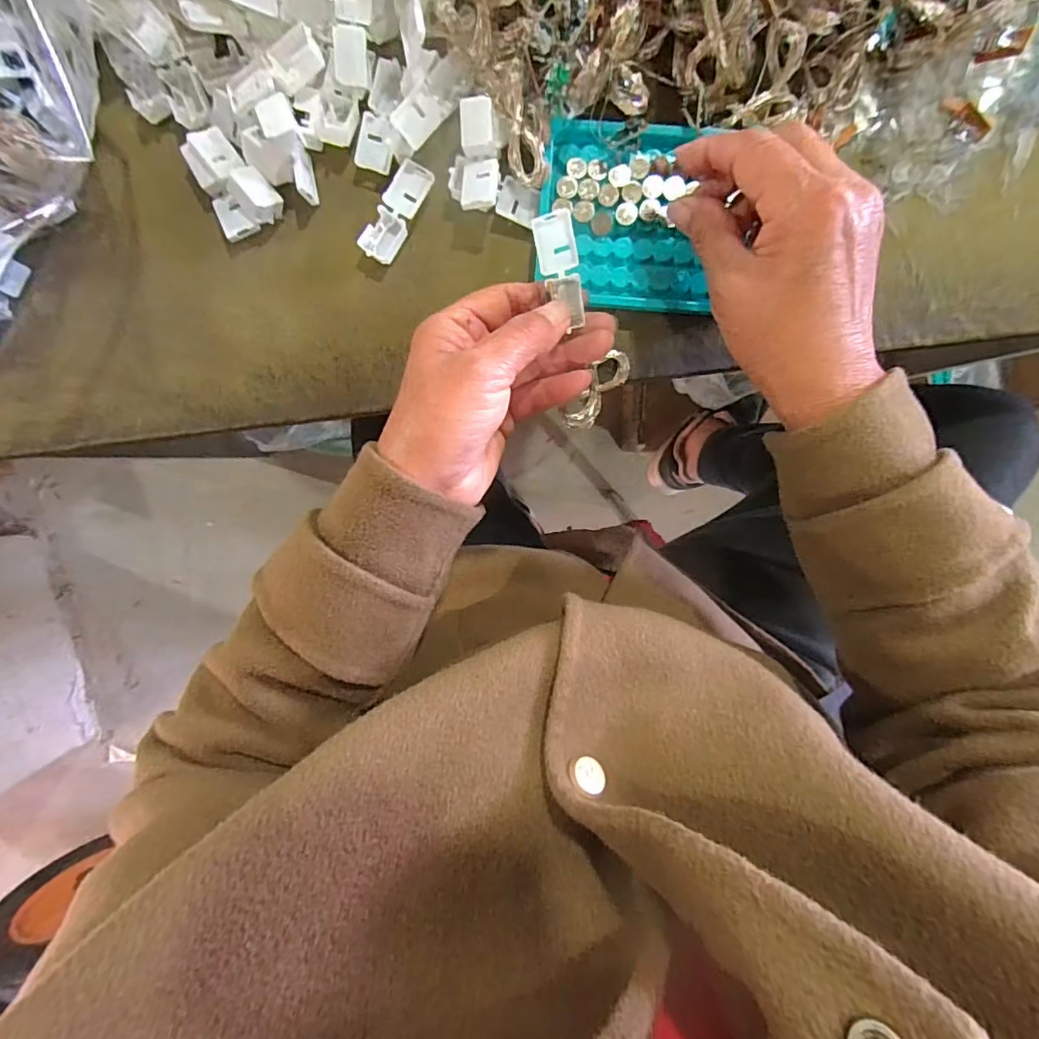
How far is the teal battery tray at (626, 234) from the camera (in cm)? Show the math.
Edges: (624, 122), (624, 310)
Real size: about 10.3 cm
Apparent size = 310 - 122 = 188 px
Focal length: about 510 px
Distance = focal length * real size / apparent size = 510 * 10.3 / 188 = 27.9 cm
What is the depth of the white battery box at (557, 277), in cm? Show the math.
Edges: (553, 210), (571, 331)
Real size: about 6.1 cm
Apparent size = sqrt((571 - 553)^2 + (331 - 210)^2) = 122 px
Distance = focal length * real size / apparent size = 510 * 6.1 / 122 = 25.5 cm
